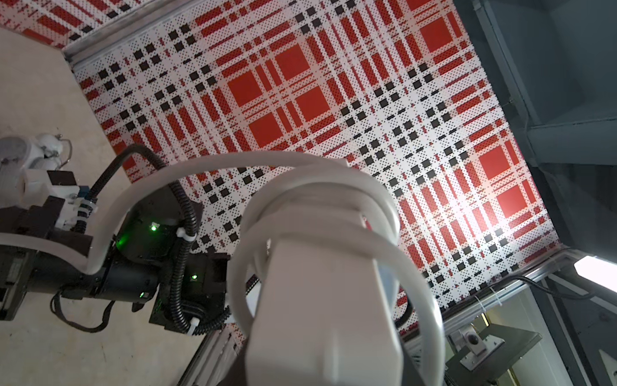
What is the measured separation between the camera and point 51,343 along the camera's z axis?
1.362 feet

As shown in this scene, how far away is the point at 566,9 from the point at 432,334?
11.774 feet

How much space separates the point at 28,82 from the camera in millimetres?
555

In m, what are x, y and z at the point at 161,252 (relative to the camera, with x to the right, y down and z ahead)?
(-0.151, 0.056, 0.315)

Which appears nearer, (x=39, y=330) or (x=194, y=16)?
(x=39, y=330)

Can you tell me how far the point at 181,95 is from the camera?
30.14 inches

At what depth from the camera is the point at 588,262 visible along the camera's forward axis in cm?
69.3

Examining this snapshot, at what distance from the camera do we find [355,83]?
756 mm

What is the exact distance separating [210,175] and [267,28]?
0.392m

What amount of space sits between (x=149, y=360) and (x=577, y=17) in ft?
11.815

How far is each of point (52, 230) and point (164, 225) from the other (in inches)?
3.77

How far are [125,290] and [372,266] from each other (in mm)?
323

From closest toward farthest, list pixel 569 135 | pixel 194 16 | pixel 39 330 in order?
pixel 39 330 → pixel 194 16 → pixel 569 135

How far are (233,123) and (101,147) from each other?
296 mm

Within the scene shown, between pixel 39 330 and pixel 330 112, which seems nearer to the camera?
pixel 39 330

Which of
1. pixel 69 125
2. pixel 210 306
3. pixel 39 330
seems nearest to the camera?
pixel 210 306

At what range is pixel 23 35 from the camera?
2.041 feet

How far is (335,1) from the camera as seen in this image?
0.732 m

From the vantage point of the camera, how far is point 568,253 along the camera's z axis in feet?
2.541

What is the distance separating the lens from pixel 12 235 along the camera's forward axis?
25.9 centimetres

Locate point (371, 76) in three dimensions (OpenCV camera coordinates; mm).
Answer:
(171, -291, 754)

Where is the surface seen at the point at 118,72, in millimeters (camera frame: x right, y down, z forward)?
(-491, -294, 759)
